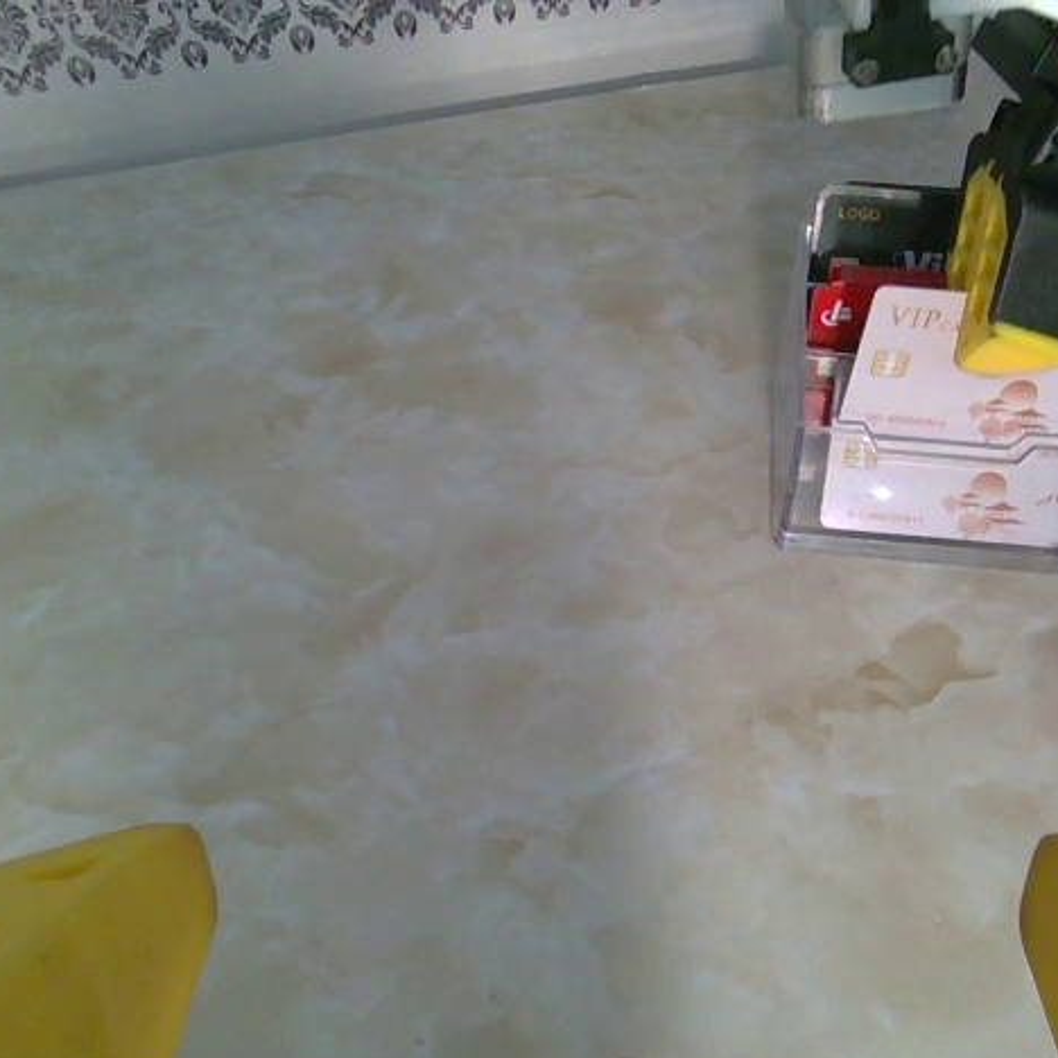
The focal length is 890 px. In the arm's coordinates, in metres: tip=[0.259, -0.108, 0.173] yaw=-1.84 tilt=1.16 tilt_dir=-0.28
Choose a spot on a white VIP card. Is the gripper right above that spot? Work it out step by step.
White VIP card: at (907, 389)
Going straight down, the gripper lands: below the picture
Gap right in the picture ~ 0.101 m
Gap up in the picture ~ 0.201 m
Picture right, in the arm's axes = (cos(yaw), sin(yaw)) = (cos(-1.84), sin(-1.84)) = (-0.266, -0.964)
Picture up, in the arm's axes = (-sin(yaw), cos(yaw)) = (0.964, -0.266)
Move = gap right * picture right + gap up * picture up = 0.101 * (-0.266, -0.964) + 0.201 * (0.964, -0.266) = (0.167, -0.151) m
Goal = tip + move = (0.259, -0.108) + (0.167, -0.151) = (0.426, -0.259) m
Distance to move = sqrt(0.167**2 + (-0.151)**2) = 0.225 m
Lined up (within 0.02 m)? 0.225 >= 0.02, so no
